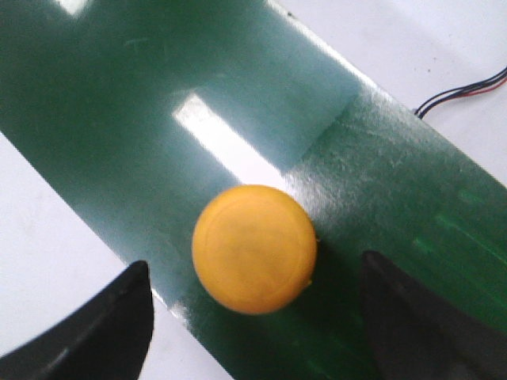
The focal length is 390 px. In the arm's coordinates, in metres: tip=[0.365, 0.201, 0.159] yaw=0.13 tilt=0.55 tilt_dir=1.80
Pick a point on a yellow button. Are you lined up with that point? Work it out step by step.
Yellow button: pixel (254, 243)
Where the gripper would land: (264, 283)
Error right in the image ≈ -0.003 m
Error up in the image ≈ 0.014 m
Image right, in the arm's axes = (cos(yaw), sin(yaw)) = (cos(0.13), sin(0.13)) = (0.992, 0.130)
Image up, in the arm's axes = (-sin(yaw), cos(yaw)) = (-0.130, 0.992)
Move = error right · image right + error up · image up = -0.003 · (0.992, 0.130) + 0.014 · (-0.130, 0.992) = (-0.005, 0.013) m
Goal = tip + move = (0.365, 0.201) + (-0.005, 0.013) = (0.360, 0.214) m
Length of the move = √((-0.005)² + 0.013²) = 0.014 m
Lined up (within 0.02 m)? 0.014 < 0.02, so yes
